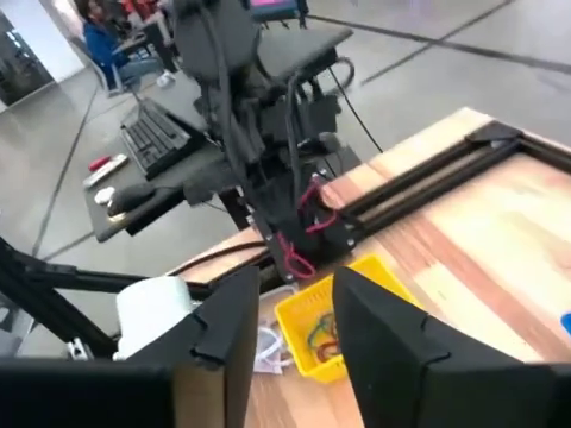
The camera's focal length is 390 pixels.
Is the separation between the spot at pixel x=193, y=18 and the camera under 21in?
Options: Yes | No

Yes

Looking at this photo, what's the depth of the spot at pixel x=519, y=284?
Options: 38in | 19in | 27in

19in

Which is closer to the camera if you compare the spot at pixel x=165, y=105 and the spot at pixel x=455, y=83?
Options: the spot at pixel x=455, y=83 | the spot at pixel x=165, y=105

the spot at pixel x=165, y=105

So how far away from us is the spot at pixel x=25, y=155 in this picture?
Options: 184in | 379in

184in

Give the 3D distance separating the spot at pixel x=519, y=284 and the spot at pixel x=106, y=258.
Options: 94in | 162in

94in

